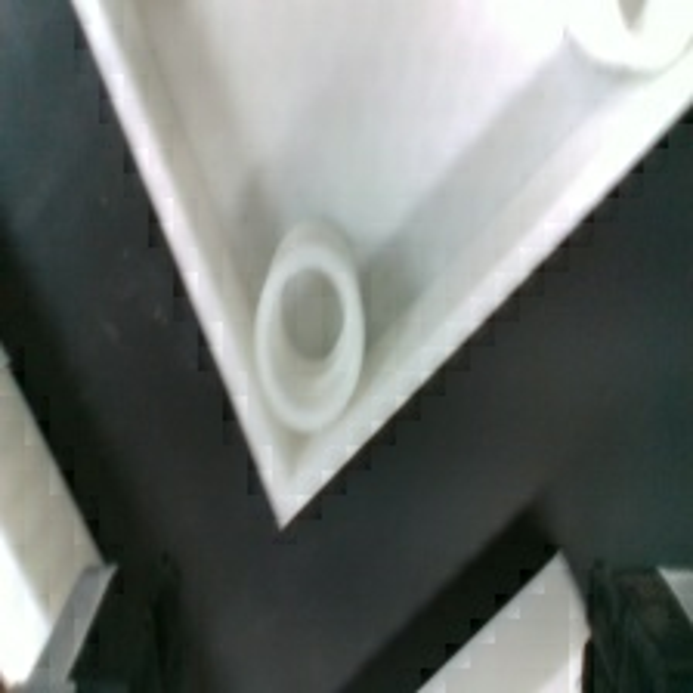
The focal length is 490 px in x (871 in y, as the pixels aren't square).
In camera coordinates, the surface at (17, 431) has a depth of 16.9 cm.
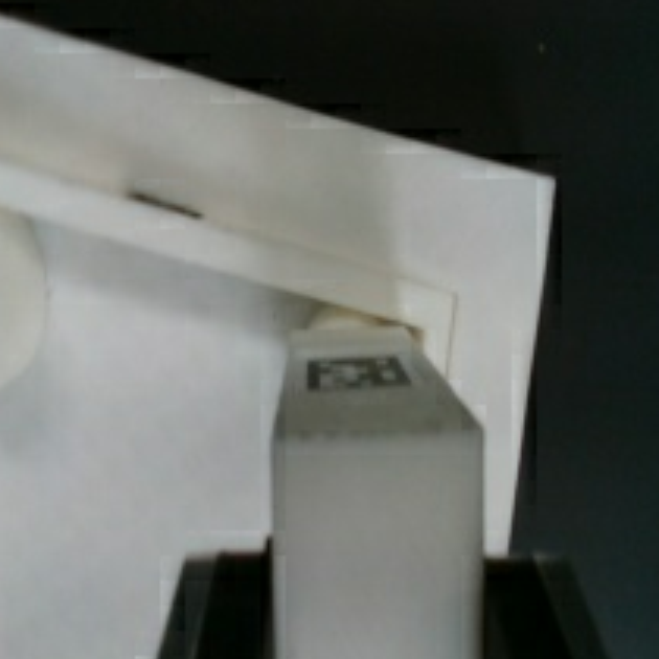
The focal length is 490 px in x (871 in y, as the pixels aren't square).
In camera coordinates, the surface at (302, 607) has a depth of 7.1 cm.
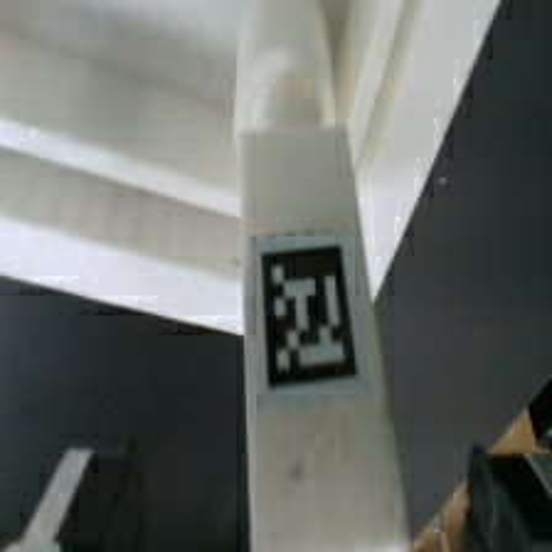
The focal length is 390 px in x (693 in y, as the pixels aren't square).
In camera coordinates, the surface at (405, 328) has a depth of 21.8 cm.
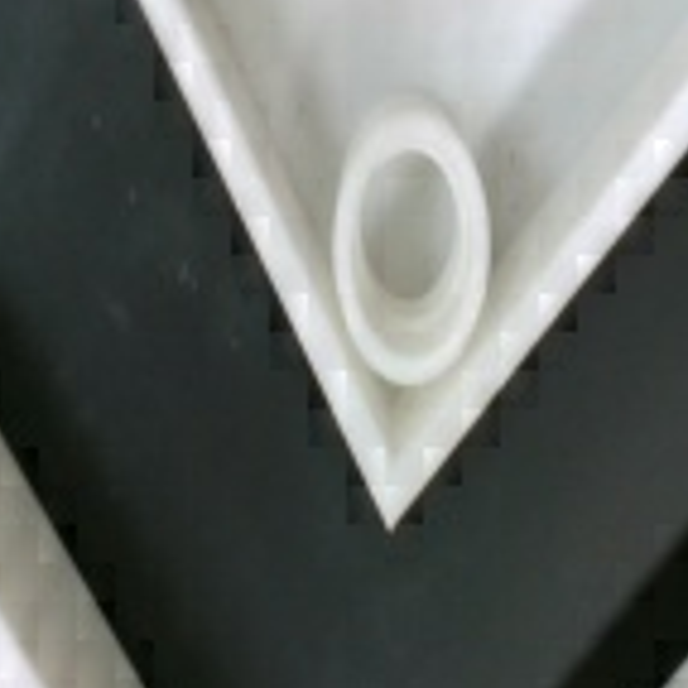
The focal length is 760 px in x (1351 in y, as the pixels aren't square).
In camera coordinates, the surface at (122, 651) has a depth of 20.3 cm.
